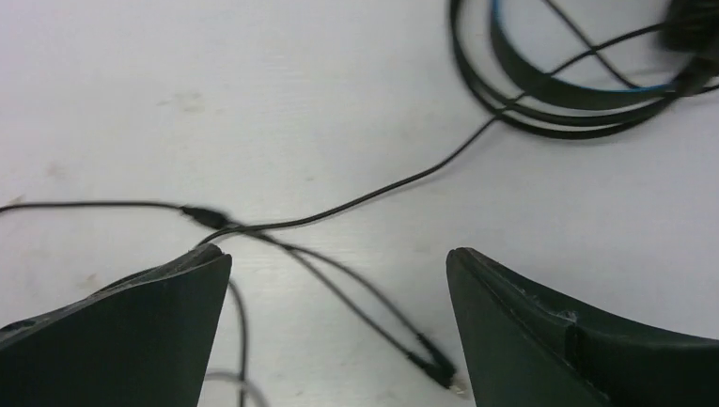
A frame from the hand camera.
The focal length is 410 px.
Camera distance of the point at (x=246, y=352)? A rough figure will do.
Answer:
29 centimetres
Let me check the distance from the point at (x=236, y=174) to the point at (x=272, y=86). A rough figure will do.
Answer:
8 centimetres
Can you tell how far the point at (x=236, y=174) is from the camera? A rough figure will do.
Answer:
31 centimetres
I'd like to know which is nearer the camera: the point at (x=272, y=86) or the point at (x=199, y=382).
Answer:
The point at (x=199, y=382)
